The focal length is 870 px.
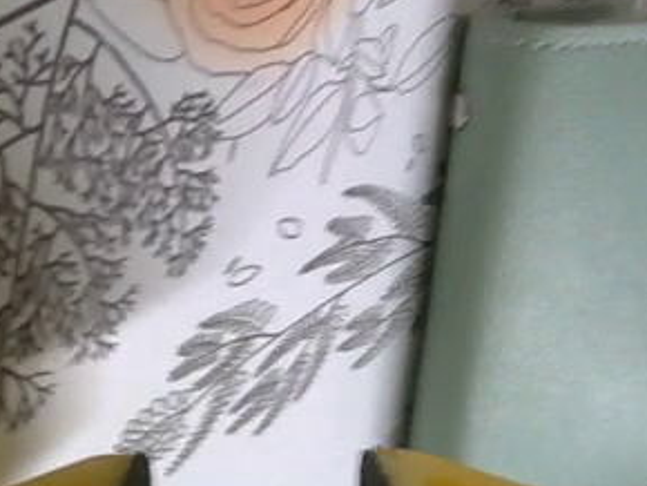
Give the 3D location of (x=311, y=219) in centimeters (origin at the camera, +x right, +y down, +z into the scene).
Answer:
(-0.2, -0.4, 12.9)

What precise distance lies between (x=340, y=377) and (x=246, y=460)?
24 millimetres

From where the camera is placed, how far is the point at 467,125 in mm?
147

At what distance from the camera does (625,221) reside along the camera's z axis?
160mm

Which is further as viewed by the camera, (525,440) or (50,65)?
(525,440)

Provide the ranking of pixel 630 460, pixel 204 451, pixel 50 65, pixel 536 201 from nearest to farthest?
pixel 50 65, pixel 204 451, pixel 536 201, pixel 630 460

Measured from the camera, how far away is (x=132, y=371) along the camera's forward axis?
10.7 centimetres

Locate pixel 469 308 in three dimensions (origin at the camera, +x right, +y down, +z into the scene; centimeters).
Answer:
(2.5, 1.1, 15.5)

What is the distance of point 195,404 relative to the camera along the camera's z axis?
0.120m

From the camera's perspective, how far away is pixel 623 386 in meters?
0.179

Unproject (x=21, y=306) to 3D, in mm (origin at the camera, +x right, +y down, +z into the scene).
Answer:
(-32, 7, 90)

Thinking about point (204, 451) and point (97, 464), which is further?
point (204, 451)

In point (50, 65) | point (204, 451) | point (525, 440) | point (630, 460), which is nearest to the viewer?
point (50, 65)

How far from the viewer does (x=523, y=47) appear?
0.135m

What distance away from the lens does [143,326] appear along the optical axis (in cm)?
10.6

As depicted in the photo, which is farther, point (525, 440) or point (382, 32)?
point (525, 440)

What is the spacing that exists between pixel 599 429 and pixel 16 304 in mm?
130

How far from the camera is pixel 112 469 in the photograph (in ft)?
0.278

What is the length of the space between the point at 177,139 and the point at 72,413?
0.112 feet

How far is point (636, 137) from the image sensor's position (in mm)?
152

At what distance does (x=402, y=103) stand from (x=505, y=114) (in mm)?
16

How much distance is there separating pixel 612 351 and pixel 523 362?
0.074 feet

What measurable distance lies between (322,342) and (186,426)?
31 mm
